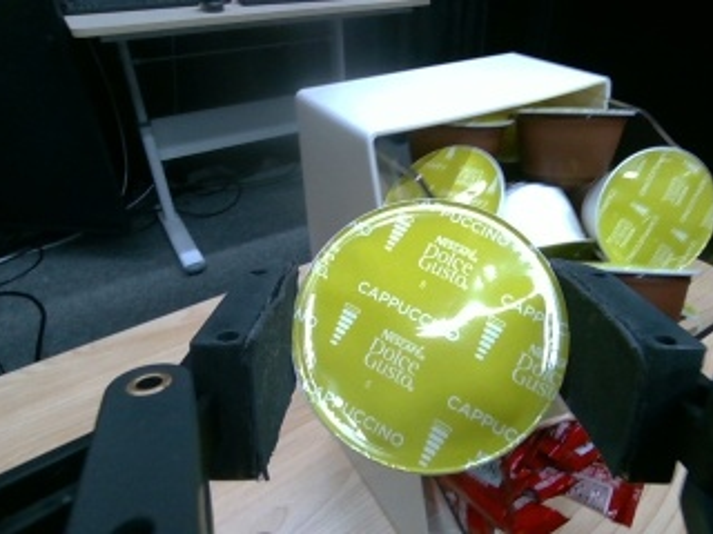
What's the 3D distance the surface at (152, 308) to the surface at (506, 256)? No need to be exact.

148 centimetres

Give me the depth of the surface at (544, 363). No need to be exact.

8 centimetres

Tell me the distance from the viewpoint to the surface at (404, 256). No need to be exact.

9 centimetres

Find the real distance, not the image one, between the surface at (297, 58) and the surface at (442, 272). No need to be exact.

195 centimetres

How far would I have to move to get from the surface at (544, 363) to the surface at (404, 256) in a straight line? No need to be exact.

3 centimetres

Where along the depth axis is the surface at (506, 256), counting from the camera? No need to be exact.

9 centimetres

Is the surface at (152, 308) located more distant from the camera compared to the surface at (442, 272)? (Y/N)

Y

